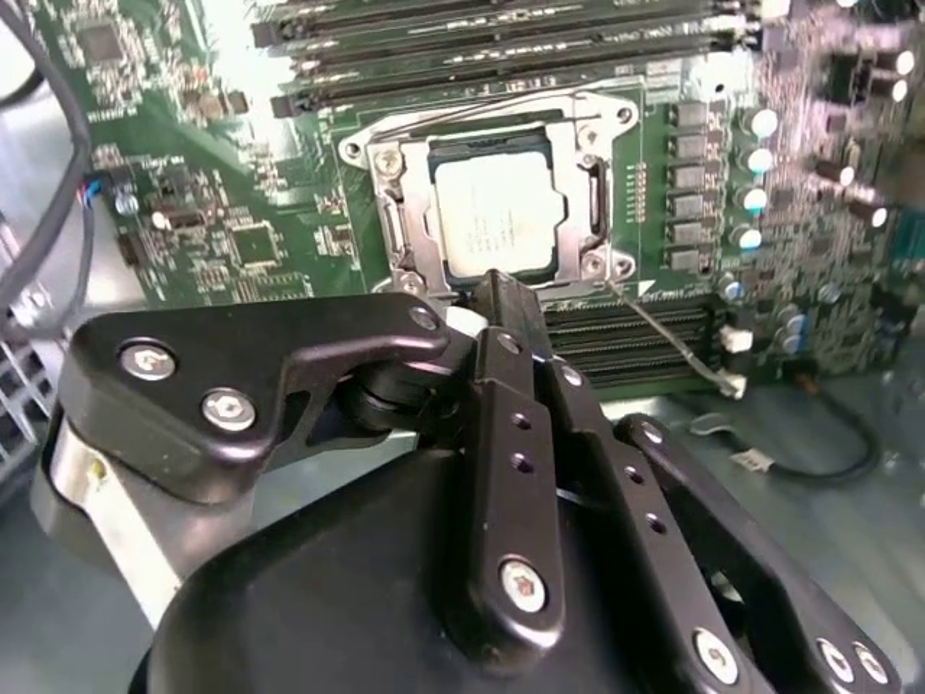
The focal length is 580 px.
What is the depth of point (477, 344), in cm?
11.7
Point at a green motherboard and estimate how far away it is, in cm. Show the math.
Position in the image: (249, 122)
Edge pixels: (106, 197), (886, 197)
Span in the image = 886 - 106 = 780 px
Physical span ≈ 28.4 cm
Depth = focal length · physical span / span in the image = 580 · 28.4 / 780 = 21.1 cm
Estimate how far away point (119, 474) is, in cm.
6.9
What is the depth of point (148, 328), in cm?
7.7
